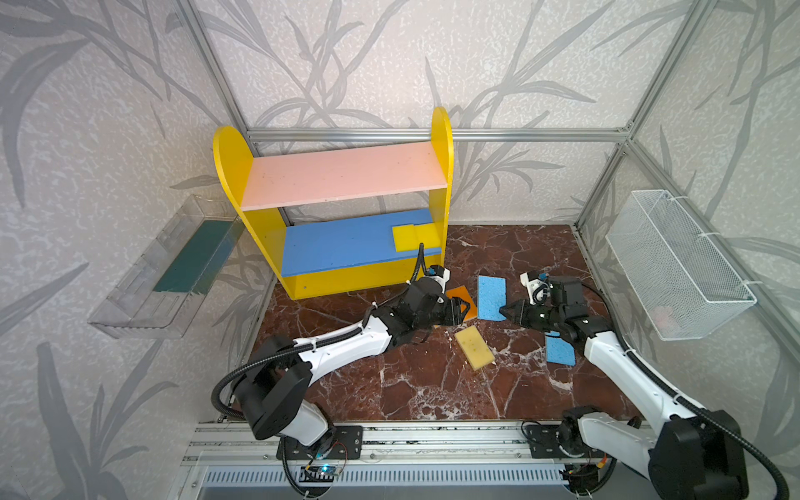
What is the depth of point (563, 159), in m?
1.069
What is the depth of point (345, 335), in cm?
52.9
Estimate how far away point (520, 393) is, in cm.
83.3
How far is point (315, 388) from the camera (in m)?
0.844
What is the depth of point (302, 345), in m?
0.474
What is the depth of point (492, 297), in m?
0.848
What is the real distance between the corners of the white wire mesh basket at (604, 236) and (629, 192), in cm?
16.4
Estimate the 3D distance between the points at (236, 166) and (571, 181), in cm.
109.1
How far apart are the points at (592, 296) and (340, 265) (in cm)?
83.1
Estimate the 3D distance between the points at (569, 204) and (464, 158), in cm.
48.6
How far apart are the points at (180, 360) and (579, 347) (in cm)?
89.7
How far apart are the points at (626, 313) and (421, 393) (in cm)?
72.7
